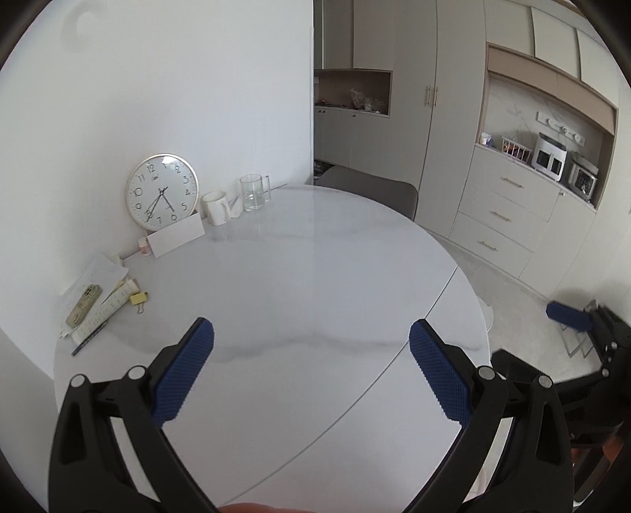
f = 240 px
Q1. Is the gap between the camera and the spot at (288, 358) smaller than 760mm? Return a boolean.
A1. True

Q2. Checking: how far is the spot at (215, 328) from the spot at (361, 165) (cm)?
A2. 223.1cm

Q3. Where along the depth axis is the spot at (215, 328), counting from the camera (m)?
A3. 0.488m

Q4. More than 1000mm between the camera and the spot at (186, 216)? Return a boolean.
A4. False

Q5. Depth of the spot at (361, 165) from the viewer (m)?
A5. 2.309m

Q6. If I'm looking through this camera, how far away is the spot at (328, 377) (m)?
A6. 0.409m

